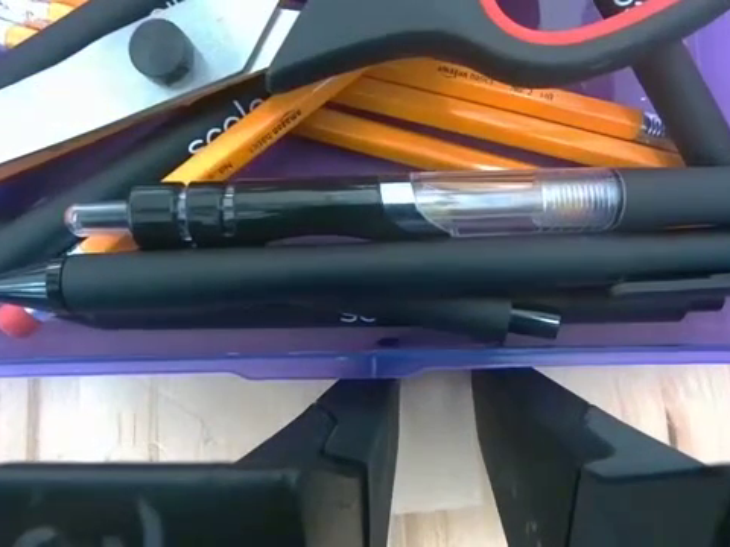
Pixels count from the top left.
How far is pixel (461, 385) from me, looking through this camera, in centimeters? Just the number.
11.0
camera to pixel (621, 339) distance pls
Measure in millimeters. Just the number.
106
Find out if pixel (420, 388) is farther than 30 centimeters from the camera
no
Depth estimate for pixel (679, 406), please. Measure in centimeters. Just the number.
10.9
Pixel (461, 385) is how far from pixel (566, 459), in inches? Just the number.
2.0
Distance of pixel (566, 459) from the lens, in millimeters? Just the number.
60
